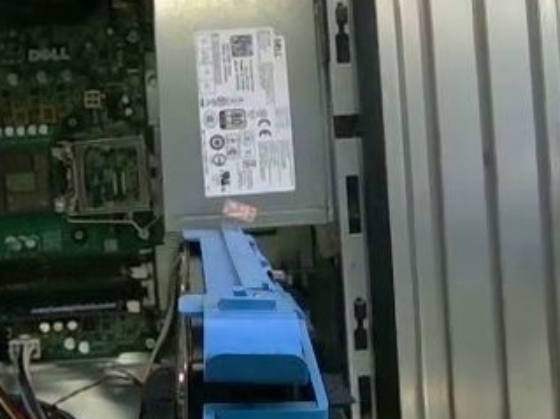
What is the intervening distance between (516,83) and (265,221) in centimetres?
27.1

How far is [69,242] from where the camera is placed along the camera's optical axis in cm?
45.2

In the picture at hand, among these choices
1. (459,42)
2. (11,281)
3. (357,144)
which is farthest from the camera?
(459,42)

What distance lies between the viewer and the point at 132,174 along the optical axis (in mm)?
455

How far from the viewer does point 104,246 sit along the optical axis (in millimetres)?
456

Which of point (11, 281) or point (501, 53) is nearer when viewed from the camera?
point (11, 281)

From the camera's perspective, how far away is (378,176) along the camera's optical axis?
0.324m

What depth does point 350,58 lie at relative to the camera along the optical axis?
1.052ft

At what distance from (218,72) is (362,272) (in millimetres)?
113

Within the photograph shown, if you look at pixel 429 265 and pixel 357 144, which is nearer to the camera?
pixel 357 144

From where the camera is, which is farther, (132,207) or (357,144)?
(132,207)

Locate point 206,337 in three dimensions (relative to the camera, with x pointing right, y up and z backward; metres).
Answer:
(-0.013, -0.023, -0.126)

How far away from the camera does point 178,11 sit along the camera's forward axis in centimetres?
31.6

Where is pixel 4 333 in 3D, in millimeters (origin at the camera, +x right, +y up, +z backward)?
(-177, -81, -438)

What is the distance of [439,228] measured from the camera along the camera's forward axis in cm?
51.4

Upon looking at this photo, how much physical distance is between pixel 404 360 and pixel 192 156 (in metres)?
0.265

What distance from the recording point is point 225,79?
1.057 ft

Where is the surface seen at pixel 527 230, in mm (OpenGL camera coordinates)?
(175, -14, -522)

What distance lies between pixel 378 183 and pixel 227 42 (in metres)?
0.095

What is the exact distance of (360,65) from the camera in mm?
320

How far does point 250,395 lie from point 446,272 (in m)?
0.411

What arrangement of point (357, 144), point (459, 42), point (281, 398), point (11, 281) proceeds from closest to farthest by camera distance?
point (281, 398)
point (357, 144)
point (11, 281)
point (459, 42)

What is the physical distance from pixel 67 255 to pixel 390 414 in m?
0.231
